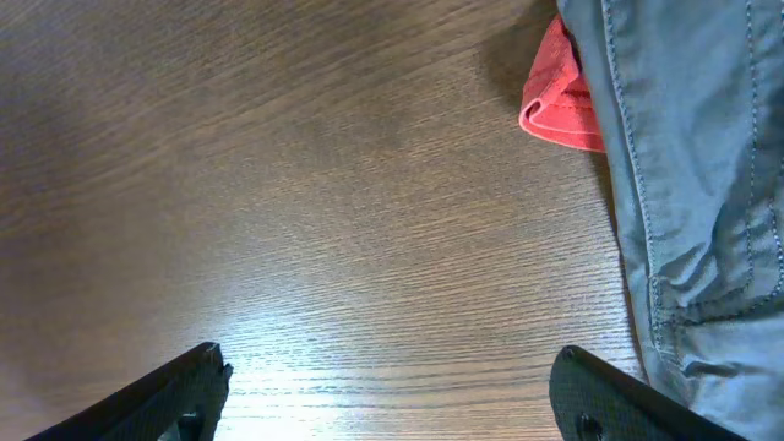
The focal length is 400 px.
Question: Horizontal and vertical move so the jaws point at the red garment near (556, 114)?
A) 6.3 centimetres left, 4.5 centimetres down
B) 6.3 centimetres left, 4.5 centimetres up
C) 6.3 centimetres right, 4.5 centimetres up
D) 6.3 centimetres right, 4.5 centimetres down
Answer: C) 6.3 centimetres right, 4.5 centimetres up

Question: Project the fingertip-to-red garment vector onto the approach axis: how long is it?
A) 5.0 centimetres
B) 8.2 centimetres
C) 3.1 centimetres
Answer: B) 8.2 centimetres

